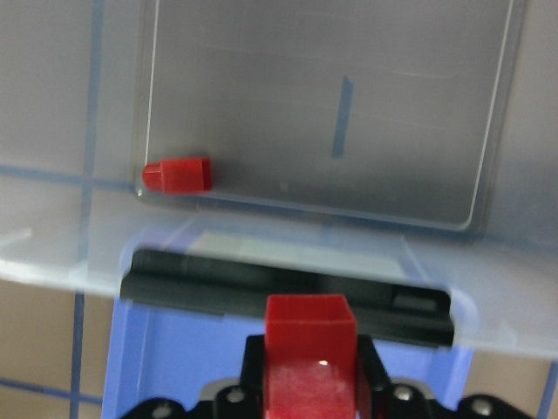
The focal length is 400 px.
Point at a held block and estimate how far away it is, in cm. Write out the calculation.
Pixel: (309, 348)
Edge pixels: (266, 357), (355, 357)
Size in the image = 355 - 266 = 89 px
Real size ≈ 3.1 cm
Distance from the camera = focal length · real size / size in the image = 400 · 3.1 / 89 = 13.9 cm
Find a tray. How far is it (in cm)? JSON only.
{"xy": [173, 348], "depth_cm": 40.8}
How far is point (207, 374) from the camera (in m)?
0.41
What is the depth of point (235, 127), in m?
0.37
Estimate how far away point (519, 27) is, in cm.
34.1
